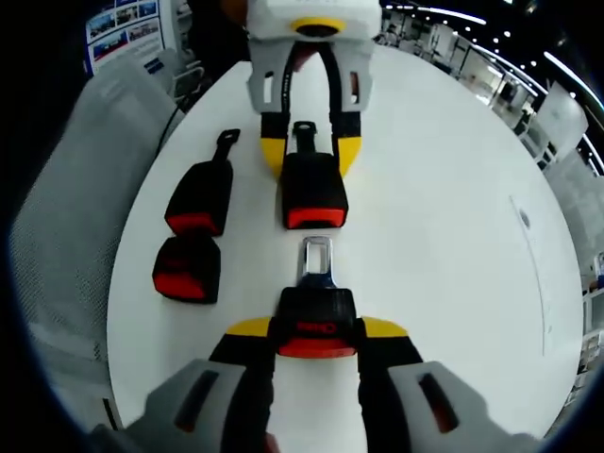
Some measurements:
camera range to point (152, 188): 18.2 centimetres.
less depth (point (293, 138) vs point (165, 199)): Point (165, 199).
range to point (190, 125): 24.3 centimetres.
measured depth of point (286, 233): 16.3 centimetres.
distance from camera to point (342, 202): 14.6 centimetres.
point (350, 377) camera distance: 11.1 centimetres.
